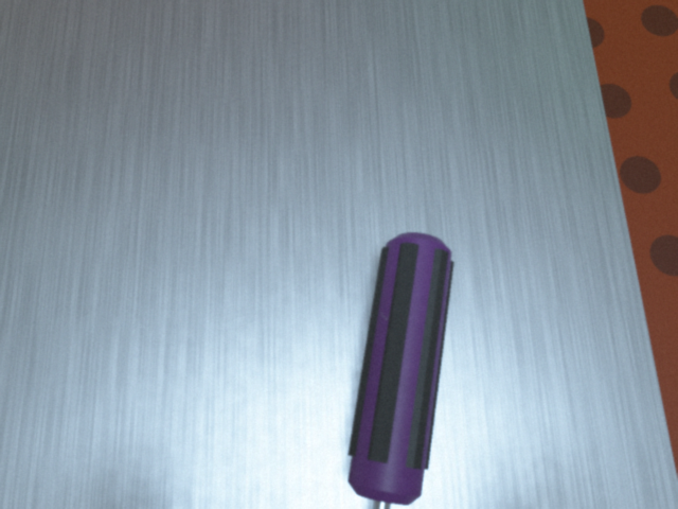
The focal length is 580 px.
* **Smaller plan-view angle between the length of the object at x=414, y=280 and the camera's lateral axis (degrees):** 80
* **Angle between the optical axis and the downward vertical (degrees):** 17
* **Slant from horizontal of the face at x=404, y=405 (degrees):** 6
